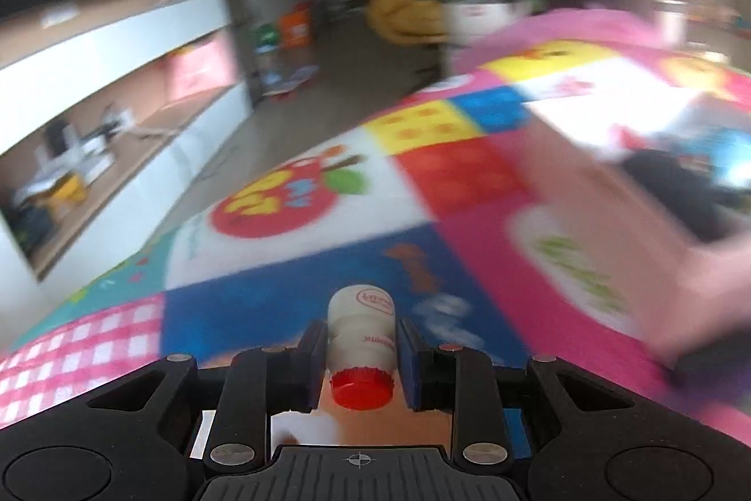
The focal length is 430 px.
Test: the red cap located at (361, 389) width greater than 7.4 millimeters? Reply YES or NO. YES
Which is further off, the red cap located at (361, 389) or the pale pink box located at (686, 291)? pale pink box
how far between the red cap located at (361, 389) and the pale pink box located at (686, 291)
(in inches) 5.7
